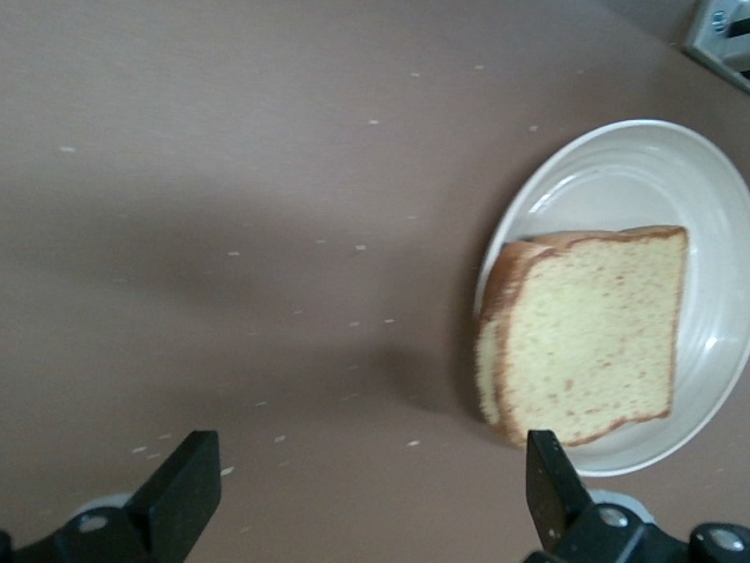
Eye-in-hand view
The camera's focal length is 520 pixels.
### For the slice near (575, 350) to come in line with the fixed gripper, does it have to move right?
Nope

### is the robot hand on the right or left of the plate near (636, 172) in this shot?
left

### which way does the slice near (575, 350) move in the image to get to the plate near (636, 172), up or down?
up

